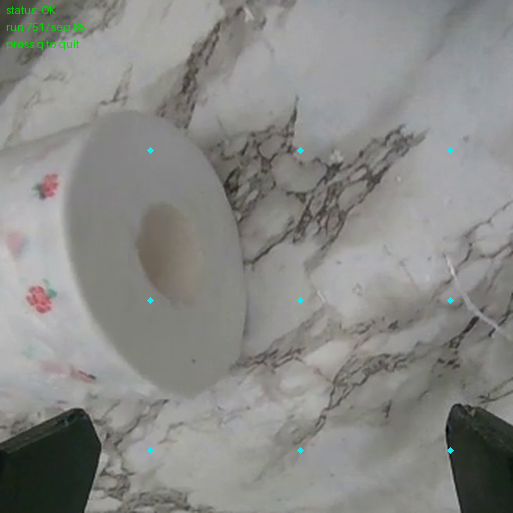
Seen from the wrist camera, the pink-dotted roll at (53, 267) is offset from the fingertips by 70 millimetres to the left.
